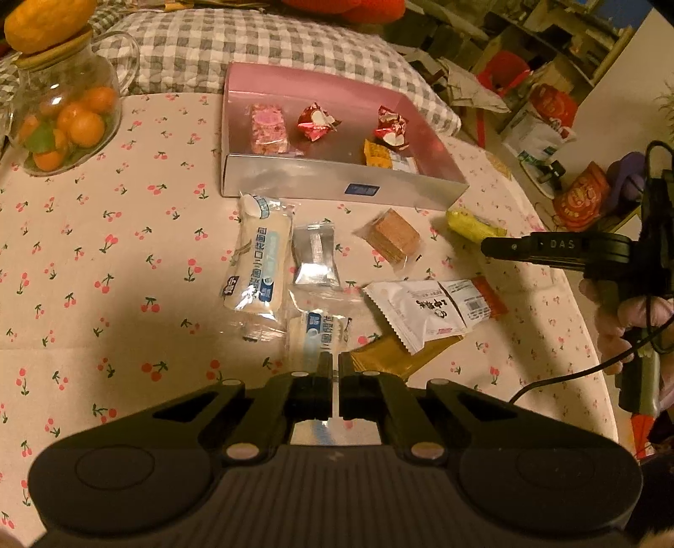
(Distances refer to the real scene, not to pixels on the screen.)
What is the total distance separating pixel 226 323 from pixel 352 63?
0.39 meters

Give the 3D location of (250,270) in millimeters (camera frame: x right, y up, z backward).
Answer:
(-56, 11, -206)

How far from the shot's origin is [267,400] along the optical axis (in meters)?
0.08

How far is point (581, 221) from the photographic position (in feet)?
3.89

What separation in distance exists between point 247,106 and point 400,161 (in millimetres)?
193

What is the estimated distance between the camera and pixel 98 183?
215mm

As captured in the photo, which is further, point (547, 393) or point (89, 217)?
point (547, 393)

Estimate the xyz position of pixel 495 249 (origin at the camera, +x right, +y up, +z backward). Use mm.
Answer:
(132, 30, -231)

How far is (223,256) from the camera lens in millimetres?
226

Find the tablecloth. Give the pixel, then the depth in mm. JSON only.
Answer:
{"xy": [84, 270], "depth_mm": 180}

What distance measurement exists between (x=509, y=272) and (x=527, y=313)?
55mm

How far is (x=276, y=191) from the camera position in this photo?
0.26m

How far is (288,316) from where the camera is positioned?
219 millimetres

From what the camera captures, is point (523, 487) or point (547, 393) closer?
point (523, 487)

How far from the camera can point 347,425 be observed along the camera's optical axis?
192mm

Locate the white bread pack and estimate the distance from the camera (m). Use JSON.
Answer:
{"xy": [317, 337], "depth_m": 0.206}

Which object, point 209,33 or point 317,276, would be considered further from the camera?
point 209,33

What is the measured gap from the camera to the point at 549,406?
25.7 cm

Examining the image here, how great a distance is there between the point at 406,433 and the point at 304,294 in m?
0.17
